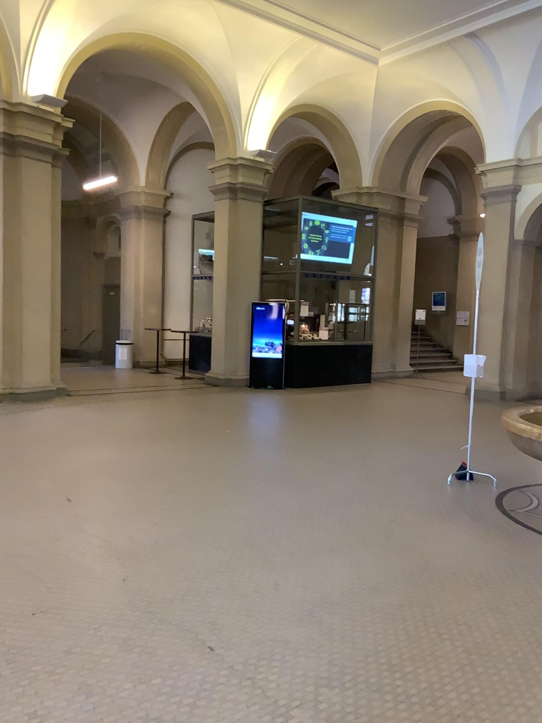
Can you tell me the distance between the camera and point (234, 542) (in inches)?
165

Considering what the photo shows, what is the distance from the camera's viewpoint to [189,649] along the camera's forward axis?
2852 millimetres

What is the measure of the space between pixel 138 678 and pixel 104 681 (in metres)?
0.14

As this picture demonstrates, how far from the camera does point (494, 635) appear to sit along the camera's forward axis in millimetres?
3096

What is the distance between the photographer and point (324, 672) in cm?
271

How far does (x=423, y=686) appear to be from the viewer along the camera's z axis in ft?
8.67

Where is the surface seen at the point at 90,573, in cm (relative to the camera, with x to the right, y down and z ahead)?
(-108, 132, 361)

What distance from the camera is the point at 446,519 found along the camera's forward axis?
478cm

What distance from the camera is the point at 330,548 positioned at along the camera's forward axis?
4160mm

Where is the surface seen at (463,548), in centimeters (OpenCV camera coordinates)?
(136, 137, 423)

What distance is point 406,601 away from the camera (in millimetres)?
3416

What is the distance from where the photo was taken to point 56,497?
16.1ft

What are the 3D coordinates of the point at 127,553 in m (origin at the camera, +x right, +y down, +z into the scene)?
(-0.93, 1.30, 3.91)

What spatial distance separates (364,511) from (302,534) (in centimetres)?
75
